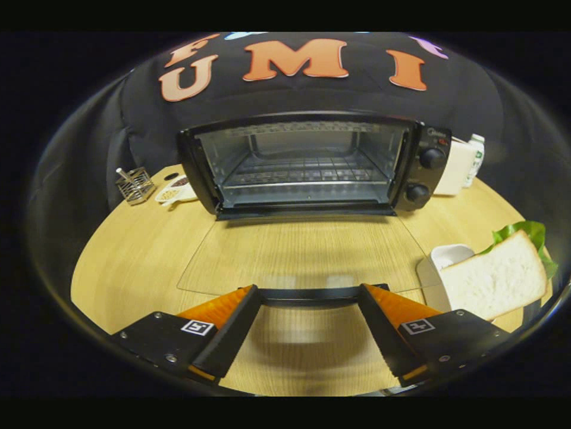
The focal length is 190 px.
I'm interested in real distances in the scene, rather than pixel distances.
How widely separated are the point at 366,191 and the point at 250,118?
226mm

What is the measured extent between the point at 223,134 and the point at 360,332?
0.317 metres

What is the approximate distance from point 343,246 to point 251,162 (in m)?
0.291

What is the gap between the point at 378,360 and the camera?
0.397 feet

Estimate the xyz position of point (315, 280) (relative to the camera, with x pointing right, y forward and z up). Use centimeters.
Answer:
(3.5, 22.4, -9.2)

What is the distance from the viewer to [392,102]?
0.536 m

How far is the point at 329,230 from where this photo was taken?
296 mm

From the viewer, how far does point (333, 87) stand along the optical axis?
55.1 cm

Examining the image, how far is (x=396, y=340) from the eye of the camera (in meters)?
0.065

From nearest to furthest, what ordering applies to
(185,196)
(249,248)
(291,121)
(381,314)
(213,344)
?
(213,344), (381,314), (291,121), (249,248), (185,196)

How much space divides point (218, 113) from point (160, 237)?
0.630 metres

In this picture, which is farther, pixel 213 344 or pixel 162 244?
pixel 162 244

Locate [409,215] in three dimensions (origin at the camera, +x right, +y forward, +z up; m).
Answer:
(0.221, 0.299, 0.000)

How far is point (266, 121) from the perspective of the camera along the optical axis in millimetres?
211

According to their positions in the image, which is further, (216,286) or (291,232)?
(291,232)

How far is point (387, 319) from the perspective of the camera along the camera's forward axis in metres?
0.083

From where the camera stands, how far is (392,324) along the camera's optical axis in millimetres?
77

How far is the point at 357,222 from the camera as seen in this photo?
0.303 meters

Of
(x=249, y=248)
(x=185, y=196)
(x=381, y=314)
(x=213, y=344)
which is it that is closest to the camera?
(x=213, y=344)

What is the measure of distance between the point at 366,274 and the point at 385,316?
0.140 m

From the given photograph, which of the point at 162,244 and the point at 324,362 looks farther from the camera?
the point at 162,244

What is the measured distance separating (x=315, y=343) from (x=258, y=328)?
0.063 m

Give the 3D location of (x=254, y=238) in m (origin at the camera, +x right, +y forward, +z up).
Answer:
(-0.049, 0.304, -0.042)
